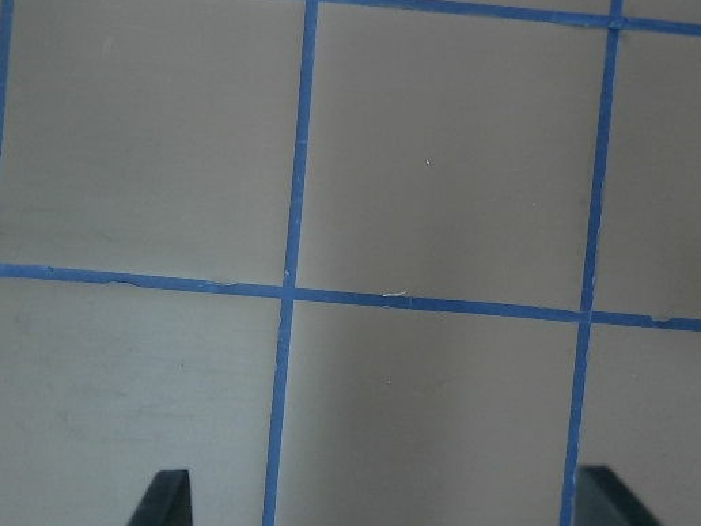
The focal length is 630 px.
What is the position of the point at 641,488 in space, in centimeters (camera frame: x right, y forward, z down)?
(23.7, 51.9, 18.3)

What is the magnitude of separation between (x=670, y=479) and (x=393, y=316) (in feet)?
0.86

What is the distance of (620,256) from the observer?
513 mm

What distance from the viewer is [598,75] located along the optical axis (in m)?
0.51

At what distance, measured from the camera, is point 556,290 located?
0.51 meters

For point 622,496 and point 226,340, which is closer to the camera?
point 622,496

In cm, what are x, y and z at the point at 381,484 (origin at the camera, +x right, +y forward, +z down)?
(2.4, 51.0, 17.8)

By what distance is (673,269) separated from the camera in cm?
51.6

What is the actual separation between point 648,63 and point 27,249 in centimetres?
51.9

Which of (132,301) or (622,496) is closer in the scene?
(622,496)

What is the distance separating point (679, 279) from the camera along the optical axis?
0.52 meters

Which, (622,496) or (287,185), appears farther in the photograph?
(287,185)

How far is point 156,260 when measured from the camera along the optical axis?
49.7 cm

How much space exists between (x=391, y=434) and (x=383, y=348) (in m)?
0.07

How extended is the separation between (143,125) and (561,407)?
404 mm

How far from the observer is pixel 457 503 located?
51.3 centimetres

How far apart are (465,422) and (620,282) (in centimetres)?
16.8

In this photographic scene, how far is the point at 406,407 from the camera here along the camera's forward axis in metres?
0.51

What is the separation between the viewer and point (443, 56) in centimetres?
50.2

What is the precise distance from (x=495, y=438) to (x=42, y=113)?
44.5 centimetres

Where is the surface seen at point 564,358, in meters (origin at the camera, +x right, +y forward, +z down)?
(0.172, 0.514, 0.077)
